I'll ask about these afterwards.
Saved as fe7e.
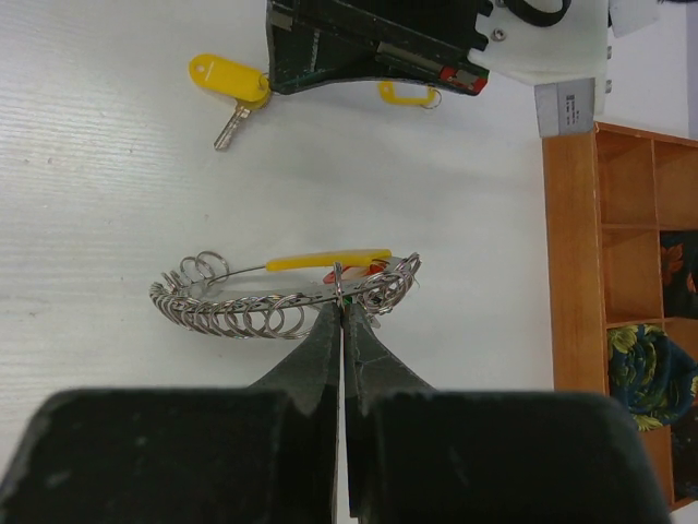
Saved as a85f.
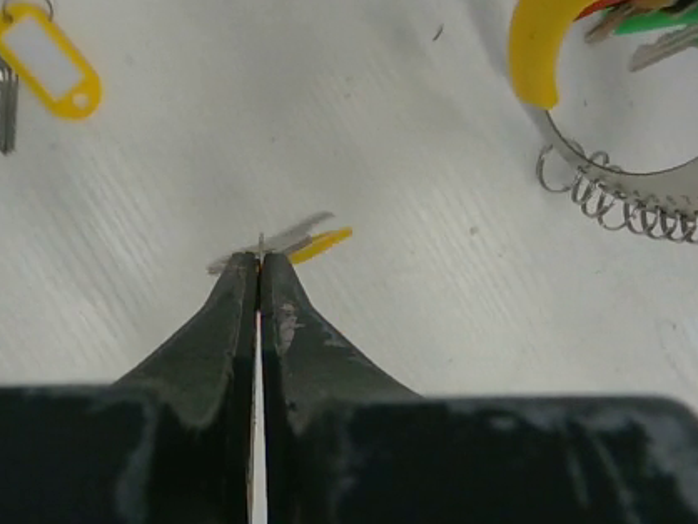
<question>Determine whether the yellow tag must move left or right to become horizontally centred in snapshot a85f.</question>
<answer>Right</answer>
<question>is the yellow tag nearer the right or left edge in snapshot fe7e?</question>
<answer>Left</answer>
